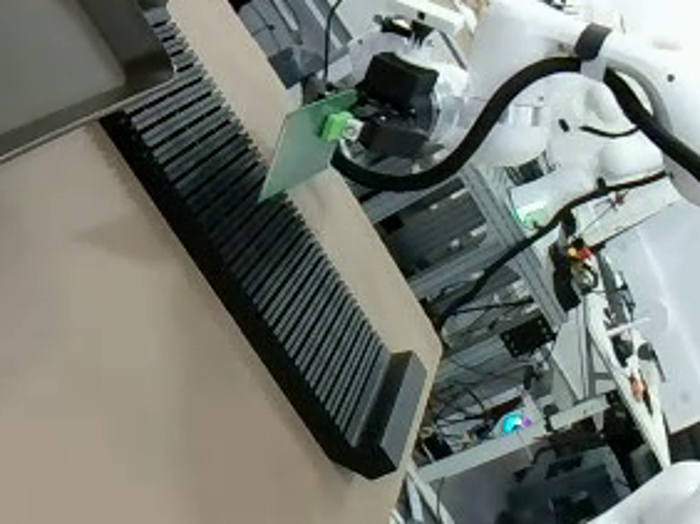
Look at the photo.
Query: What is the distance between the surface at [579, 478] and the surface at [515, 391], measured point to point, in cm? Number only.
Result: 71.4
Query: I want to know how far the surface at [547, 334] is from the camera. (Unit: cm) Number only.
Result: 259.9
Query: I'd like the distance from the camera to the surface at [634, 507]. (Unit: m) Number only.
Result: 0.938
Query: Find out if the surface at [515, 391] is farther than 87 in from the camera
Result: Yes
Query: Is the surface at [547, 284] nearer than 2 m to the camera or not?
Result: No
